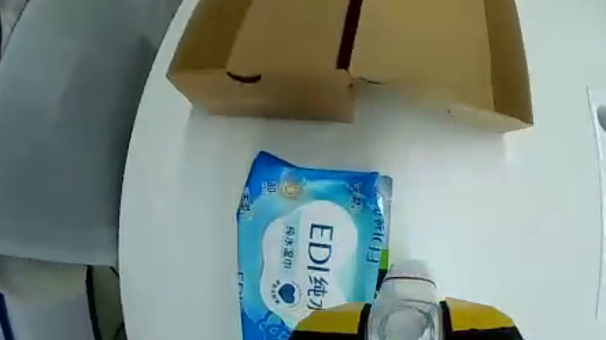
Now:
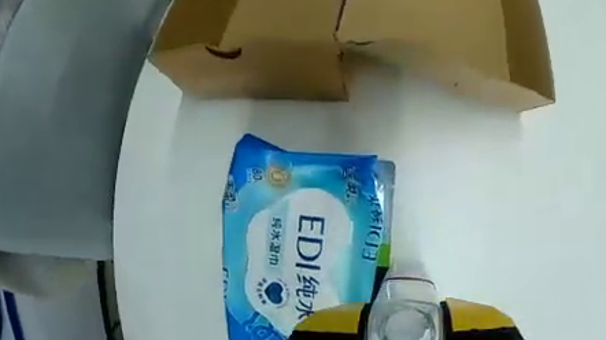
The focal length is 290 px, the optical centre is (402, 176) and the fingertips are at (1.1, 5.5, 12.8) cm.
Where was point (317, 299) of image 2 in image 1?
[326, 298]
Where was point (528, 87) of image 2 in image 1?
[510, 115]
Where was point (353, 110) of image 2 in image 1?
[356, 131]
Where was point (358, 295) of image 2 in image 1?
[363, 294]
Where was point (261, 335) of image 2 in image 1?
[273, 332]
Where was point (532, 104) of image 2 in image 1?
[514, 127]
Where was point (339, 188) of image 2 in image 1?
[345, 200]
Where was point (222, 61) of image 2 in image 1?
[241, 84]
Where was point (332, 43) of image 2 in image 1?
[345, 77]
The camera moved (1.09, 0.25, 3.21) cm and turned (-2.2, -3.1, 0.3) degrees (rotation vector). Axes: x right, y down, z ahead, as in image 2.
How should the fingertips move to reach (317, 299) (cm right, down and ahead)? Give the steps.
In image 1: (326, 298)
Lens distortion: large, but it mostly cancels out here
Corrected for the turn = (326, 298) rotated by (2.2, 3.1, -0.3) degrees = (344, 284)
Parallax in x = 344 - 317 = 27 px
Pixels from centre = 344 - 402 = -58 px
Depth = (focal length × move right - pixels from centre × move ahead) / parallax = (290 × 1.09 - (-58) × 3.21) / 27 = (316.1 - (-186.18)) / 27 = 502.28 / 27 = 18.6 cm
Right of the camera ≈ -6.1 cm
Down from the camera ≈ 8.8 cm
From the fingertips = (right, down, depth) - fingertips = (-6.1, 8.8, 18.6) - (1.1, 5.5, 12.8) = (-7.2, 3.3, 5.8) cm
Between the fingers? no
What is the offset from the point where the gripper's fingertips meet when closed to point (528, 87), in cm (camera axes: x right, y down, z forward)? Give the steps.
In image 1: (510, 115)
Lens distortion: too large to triangulate
Depth by eye ≈ 21.2 cm
Right of the camera ≈ 10.2 cm
Down from the camera ≈ -7.3 cm
From the fingertips = (right, down, depth) - fingertips = (10.2, -7.3, 21.2) - (1.1, 5.5, 12.8) = (9.1, -12.8, 8.4) cm
Between the fingers? no
